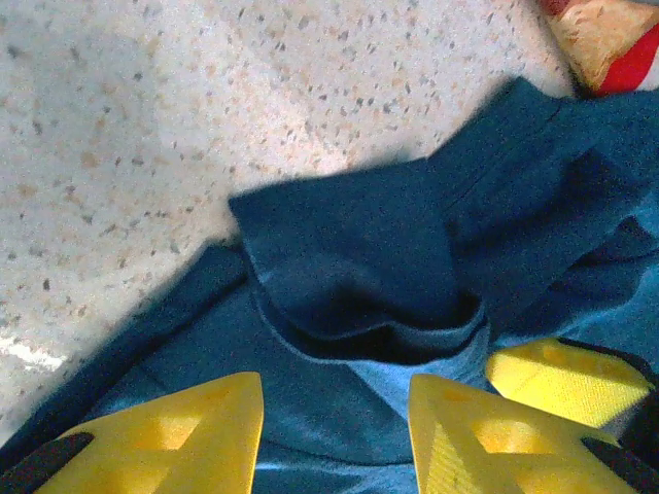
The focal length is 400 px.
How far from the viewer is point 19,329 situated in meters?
0.12

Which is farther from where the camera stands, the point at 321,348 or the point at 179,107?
the point at 321,348

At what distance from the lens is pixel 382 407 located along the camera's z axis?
0.608ft

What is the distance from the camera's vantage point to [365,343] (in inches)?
5.82

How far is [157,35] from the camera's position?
10.9 centimetres

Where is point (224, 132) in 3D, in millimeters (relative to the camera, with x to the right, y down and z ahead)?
(-33, -36, 126)

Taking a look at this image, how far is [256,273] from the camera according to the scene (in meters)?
0.14

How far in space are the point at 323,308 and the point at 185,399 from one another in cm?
7.6

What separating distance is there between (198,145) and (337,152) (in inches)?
1.94

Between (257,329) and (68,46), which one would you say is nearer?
(68,46)

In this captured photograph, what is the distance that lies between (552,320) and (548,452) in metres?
0.16

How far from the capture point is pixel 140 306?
0.13 meters

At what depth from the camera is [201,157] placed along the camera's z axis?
0.12 meters

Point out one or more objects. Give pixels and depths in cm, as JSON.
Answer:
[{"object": "red shirt", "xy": [618, 46], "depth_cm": 17.0}]

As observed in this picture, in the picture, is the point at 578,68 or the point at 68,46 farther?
the point at 578,68

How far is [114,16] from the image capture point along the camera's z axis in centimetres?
10.3

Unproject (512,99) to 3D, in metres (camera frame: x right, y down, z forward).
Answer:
(0.078, -0.063, 0.169)

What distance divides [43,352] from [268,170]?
0.09 meters
